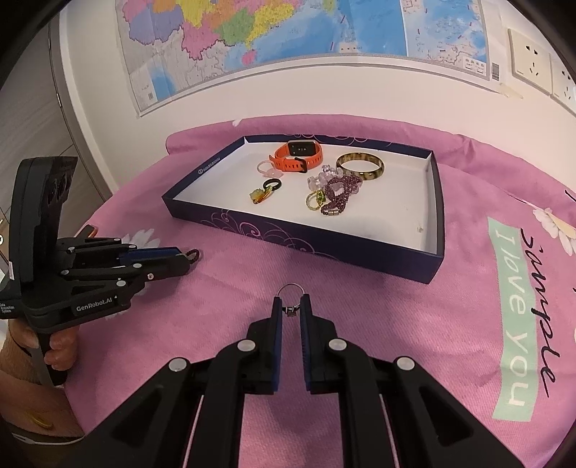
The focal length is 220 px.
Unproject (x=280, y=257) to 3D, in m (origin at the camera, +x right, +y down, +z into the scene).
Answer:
(-0.007, 0.007, 0.182)

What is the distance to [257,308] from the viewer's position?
0.153 metres

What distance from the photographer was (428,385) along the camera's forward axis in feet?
0.171

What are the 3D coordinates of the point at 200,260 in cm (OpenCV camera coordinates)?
(-8.3, 1.1, 19.6)

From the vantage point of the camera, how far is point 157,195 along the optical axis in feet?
1.050

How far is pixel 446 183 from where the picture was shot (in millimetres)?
213

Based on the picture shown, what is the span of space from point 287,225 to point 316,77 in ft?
0.981

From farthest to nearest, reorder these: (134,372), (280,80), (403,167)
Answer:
1. (280,80)
2. (403,167)
3. (134,372)

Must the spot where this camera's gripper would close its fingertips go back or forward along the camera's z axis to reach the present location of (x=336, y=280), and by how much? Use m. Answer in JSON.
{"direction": "forward", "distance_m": 0.029}

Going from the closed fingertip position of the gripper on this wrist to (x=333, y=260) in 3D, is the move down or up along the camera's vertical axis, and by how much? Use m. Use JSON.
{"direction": "up", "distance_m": 0.028}

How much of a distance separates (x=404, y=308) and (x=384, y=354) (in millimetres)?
36

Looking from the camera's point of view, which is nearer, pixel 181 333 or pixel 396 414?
pixel 396 414

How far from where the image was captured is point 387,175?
23.9cm

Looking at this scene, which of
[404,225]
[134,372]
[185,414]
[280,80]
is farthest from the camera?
[280,80]

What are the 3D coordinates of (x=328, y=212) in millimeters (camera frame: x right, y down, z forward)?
(37, -35, 205)

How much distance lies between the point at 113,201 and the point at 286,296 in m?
0.449

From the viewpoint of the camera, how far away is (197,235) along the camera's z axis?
22.4 centimetres

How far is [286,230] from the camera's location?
0.563 ft

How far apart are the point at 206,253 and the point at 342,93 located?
322 mm

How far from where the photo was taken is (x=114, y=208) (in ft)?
1.094

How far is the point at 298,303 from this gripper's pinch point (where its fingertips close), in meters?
0.022

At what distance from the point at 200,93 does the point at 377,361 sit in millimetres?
576

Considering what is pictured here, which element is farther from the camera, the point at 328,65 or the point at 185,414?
the point at 328,65

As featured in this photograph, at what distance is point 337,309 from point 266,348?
74 mm

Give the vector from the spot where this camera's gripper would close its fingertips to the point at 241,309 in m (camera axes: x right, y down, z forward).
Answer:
(-0.036, 0.007, 0.025)

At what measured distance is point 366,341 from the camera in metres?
0.123

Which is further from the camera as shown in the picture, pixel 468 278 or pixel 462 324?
pixel 468 278
